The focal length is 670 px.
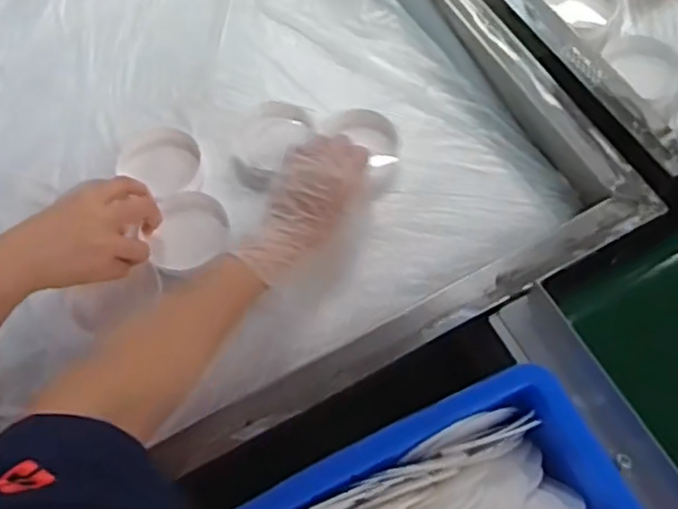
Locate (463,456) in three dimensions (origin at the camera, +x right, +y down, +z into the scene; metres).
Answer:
(0.089, 0.144, 0.475)

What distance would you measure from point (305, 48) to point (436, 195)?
0.720ft

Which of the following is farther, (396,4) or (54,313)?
(396,4)

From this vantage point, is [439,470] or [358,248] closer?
[439,470]

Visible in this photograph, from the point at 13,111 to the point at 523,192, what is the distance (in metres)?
0.509

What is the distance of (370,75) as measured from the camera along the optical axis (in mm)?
675

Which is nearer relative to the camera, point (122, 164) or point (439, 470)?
point (439, 470)

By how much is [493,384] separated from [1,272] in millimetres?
360

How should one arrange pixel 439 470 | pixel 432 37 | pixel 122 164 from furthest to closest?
1. pixel 432 37
2. pixel 122 164
3. pixel 439 470

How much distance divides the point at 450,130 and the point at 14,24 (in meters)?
0.491

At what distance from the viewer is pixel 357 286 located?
571 millimetres

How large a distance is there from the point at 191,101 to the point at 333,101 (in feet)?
0.470

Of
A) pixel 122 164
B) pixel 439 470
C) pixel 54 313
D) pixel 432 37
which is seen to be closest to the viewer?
pixel 439 470

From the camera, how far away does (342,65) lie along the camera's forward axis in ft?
2.239

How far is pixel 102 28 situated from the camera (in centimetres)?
71.9

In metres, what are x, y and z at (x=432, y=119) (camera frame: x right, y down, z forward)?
(0.090, -0.130, 0.640)

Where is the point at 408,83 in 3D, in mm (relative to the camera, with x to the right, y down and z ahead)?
(69, -171, 666)

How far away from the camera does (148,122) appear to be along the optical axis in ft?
2.182

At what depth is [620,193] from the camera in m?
0.554

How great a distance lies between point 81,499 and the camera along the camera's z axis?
10.60 inches

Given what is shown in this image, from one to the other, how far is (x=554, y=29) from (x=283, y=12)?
0.281 meters

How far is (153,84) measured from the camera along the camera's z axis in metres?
0.683

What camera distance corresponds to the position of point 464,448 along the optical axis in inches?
18.82
